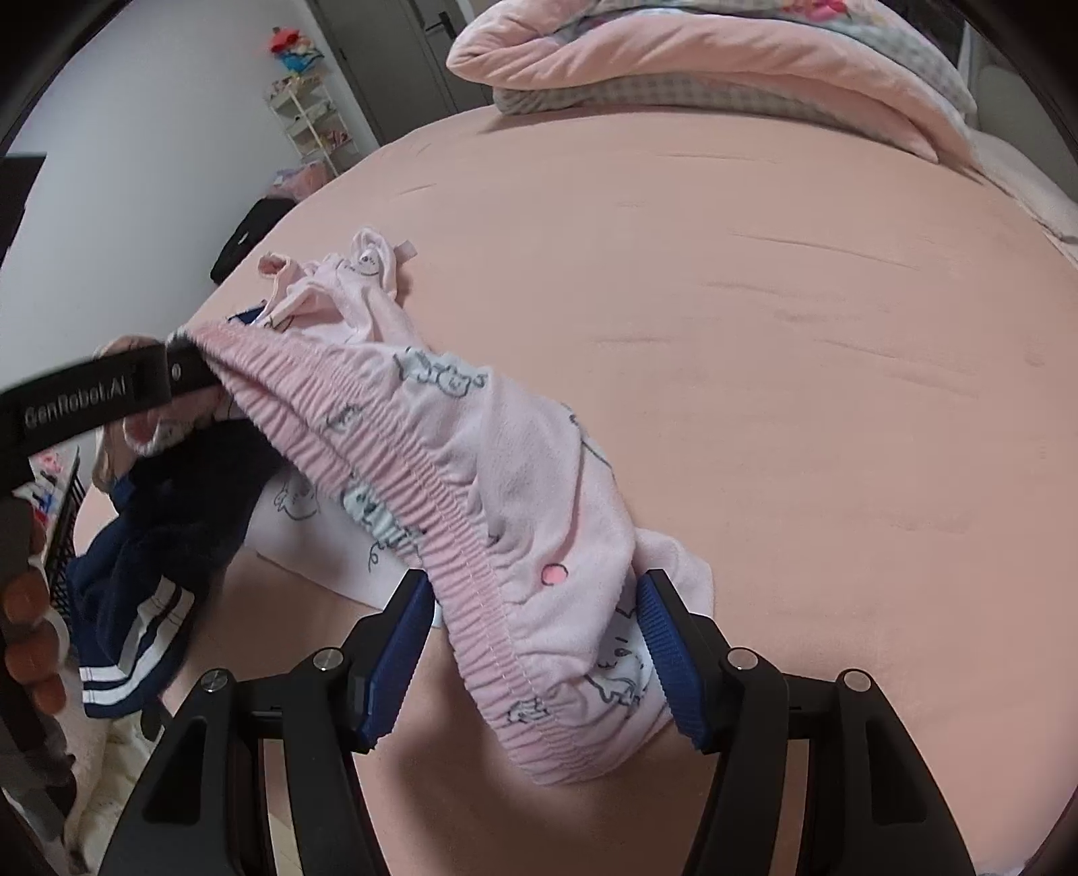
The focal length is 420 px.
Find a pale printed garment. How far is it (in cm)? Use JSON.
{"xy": [477, 478], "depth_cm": 11.0}
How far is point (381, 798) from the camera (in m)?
0.099
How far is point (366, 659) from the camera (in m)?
0.074
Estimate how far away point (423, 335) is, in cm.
22.1
